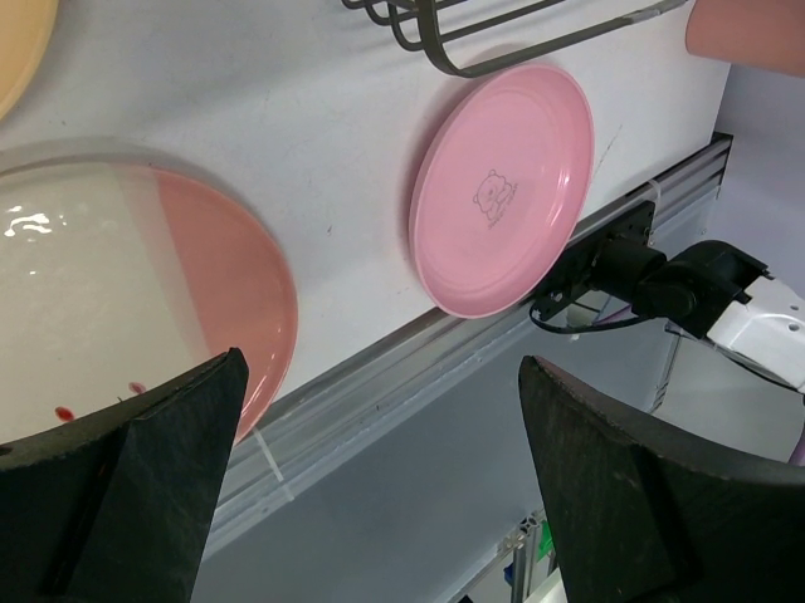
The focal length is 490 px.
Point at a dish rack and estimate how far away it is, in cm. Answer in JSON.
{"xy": [432, 32], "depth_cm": 17.7}
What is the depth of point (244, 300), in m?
0.297
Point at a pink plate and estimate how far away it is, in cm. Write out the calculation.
Pixel: (505, 179)
Opposite edges: (441, 308), (561, 70)
Span in pixels = √((561 − 441)² + (308 − 70)²) = 267 px
Physical span ≈ 19.7 cm
Distance = focal length × physical span ÷ span in pixels = 490 × 19.7 ÷ 267 = 36.2 cm
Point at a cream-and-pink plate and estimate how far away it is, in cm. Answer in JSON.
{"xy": [138, 273], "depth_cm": 25.3}
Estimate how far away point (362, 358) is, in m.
0.396
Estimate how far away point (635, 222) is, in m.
0.564
